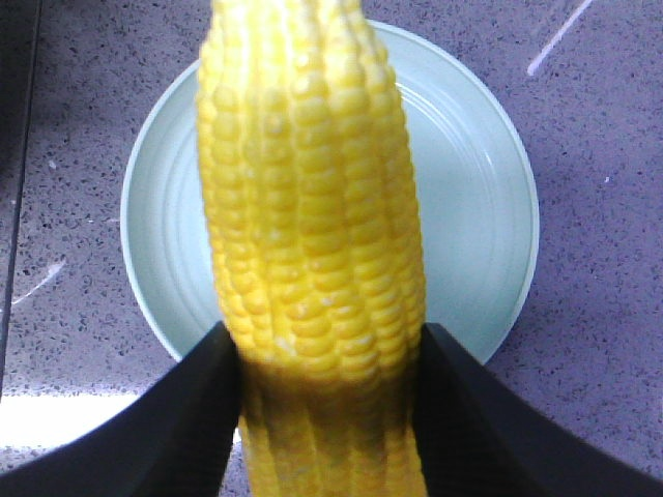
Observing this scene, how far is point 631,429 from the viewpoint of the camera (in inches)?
10.51

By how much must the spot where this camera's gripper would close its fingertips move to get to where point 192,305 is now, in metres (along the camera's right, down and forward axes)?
(-0.066, 0.005, 0.126)

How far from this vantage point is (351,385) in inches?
4.10

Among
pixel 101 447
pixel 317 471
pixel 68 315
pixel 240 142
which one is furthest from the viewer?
pixel 68 315

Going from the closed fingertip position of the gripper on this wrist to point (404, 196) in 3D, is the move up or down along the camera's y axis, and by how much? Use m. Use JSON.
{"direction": "up", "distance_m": 0.037}

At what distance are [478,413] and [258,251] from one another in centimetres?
4.6

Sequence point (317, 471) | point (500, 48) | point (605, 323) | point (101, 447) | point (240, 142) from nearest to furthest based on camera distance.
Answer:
point (101, 447) < point (240, 142) < point (317, 471) < point (605, 323) < point (500, 48)

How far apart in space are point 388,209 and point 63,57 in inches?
9.89

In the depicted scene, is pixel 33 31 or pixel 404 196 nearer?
pixel 404 196

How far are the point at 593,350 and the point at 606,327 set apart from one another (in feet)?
0.05

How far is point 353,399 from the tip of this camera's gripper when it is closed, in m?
0.02

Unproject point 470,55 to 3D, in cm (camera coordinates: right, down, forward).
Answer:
(7.9, -10.0, 29.4)

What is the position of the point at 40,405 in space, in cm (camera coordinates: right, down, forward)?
(-13.7, 8.2, 24.7)

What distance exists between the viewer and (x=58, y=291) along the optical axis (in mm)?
256

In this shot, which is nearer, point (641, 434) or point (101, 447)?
point (101, 447)

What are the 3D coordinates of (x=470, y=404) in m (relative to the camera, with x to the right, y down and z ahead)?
(0.022, 0.028, 0.083)

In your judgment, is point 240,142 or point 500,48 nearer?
point 240,142

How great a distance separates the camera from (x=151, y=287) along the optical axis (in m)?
0.24

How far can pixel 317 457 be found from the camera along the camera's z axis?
0.11 m

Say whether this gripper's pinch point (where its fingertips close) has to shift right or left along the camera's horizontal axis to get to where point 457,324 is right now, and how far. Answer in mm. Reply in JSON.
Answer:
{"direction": "right", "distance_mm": 62}

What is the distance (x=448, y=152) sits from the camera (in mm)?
269

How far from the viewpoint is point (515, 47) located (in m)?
0.30

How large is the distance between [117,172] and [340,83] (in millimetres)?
213

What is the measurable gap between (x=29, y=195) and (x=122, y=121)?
2.32 inches

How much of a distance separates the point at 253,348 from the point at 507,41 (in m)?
0.26

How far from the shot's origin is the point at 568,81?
0.30m

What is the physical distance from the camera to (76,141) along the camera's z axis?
10.59 inches
